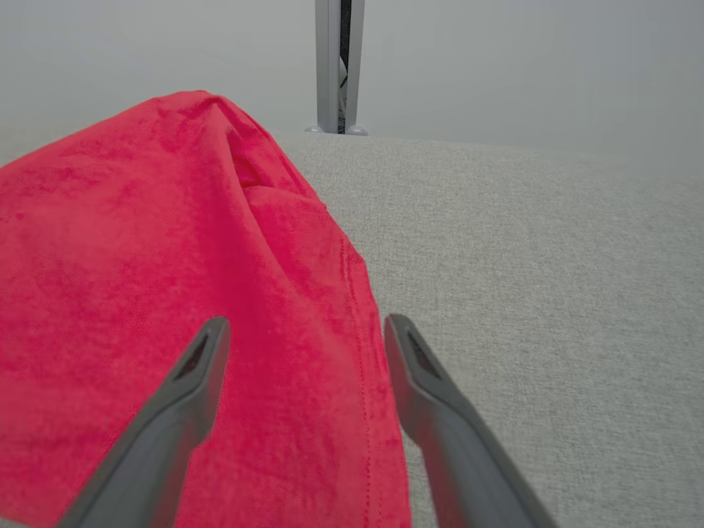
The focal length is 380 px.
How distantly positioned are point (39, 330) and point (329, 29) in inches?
21.83

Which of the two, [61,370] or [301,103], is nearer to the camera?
[61,370]

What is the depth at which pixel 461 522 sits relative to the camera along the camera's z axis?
60 millimetres

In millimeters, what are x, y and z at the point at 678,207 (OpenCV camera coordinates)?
(248, -42, 322)

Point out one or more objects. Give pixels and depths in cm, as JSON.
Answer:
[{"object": "red side hem", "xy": [360, 387], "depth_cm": 17.2}]

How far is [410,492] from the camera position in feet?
0.494

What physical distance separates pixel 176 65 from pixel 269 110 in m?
0.161

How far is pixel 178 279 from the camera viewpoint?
206 mm

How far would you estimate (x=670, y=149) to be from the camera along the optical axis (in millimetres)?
648

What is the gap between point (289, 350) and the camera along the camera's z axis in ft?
0.559

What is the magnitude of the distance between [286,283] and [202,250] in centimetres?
6.2

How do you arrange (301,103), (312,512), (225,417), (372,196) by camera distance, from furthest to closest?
(301,103) > (372,196) > (225,417) > (312,512)

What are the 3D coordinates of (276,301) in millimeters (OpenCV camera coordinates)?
(-37, 19, 186)

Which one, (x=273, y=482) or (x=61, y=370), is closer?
(x=273, y=482)

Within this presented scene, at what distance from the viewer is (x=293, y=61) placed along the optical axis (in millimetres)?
596

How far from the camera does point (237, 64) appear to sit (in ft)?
1.966

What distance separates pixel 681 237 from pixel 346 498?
29.4cm

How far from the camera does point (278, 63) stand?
598mm
